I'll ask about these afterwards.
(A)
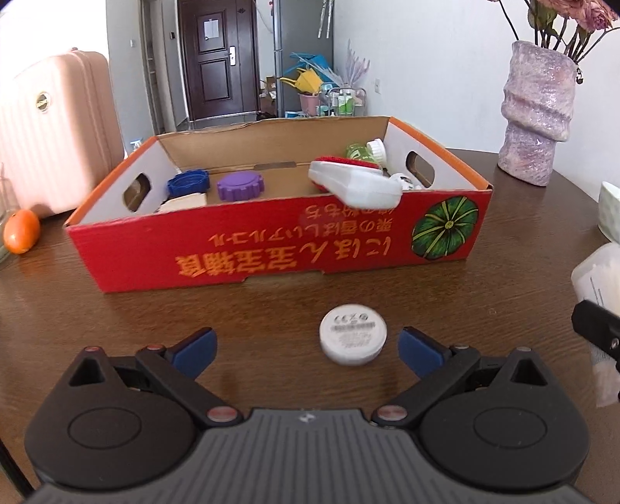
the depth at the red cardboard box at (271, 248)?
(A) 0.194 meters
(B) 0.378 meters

A

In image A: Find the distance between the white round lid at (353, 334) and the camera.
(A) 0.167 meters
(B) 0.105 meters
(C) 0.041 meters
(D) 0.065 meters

A

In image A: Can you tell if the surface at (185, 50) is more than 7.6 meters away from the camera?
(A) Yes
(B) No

B

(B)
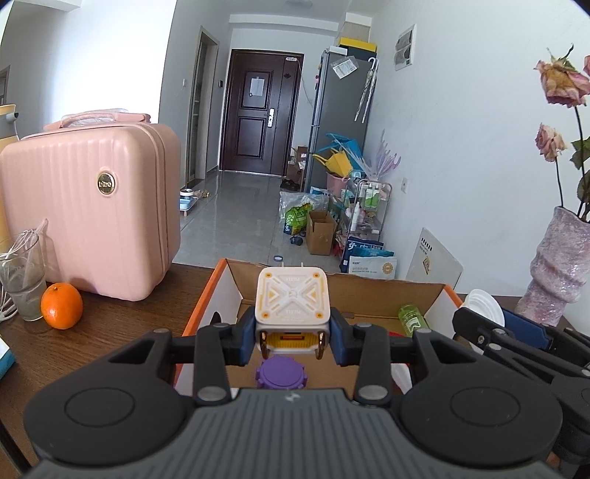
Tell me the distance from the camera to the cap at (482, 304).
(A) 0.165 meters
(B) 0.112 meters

A

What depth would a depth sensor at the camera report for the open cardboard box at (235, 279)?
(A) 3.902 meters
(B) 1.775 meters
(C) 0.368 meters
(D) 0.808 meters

C

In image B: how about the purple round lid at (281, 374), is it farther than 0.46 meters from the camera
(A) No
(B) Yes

A

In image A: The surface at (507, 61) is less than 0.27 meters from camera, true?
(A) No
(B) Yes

A

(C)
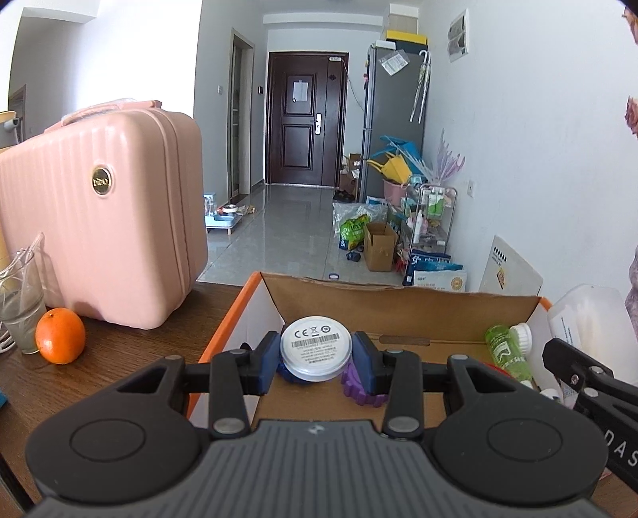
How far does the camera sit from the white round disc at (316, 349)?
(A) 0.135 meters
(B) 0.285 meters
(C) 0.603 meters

A

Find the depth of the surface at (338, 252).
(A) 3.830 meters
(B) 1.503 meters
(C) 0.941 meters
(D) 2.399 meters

D

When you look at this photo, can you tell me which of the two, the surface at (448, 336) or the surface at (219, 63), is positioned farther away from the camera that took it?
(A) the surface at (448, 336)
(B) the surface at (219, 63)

B

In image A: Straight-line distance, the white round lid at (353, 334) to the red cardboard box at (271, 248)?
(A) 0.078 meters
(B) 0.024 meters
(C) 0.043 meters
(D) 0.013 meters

A

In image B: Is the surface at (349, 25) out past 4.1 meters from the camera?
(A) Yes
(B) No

B

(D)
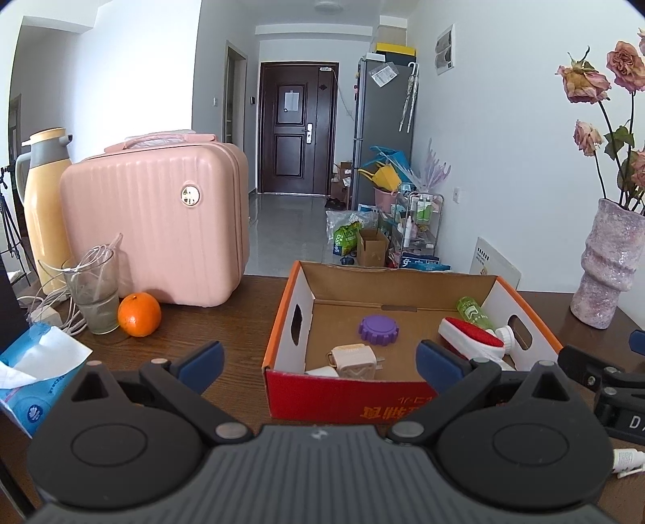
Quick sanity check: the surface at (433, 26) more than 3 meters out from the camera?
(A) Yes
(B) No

B

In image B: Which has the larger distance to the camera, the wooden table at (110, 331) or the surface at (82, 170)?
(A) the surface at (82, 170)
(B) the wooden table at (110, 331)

B

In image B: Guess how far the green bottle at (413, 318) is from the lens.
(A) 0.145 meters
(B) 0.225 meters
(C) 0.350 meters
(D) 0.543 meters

C

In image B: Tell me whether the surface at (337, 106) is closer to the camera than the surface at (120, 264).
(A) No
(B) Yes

A

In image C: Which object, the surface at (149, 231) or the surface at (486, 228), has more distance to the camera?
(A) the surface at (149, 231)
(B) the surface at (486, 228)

B

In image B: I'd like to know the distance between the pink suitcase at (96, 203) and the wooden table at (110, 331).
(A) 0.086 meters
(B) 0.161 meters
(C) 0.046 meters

B

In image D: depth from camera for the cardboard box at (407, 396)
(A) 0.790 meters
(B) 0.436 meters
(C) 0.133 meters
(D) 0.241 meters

D

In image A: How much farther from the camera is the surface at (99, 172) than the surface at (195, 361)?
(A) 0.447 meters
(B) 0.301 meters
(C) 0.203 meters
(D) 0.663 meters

C

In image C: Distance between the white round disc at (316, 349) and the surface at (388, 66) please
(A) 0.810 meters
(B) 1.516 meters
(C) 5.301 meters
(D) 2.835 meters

D

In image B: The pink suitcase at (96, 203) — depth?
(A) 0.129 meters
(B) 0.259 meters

B

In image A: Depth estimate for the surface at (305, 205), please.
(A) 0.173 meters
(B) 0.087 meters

A

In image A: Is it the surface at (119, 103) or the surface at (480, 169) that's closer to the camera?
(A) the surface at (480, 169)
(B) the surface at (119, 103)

A

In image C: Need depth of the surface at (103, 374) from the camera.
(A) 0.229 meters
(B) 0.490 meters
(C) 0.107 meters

A

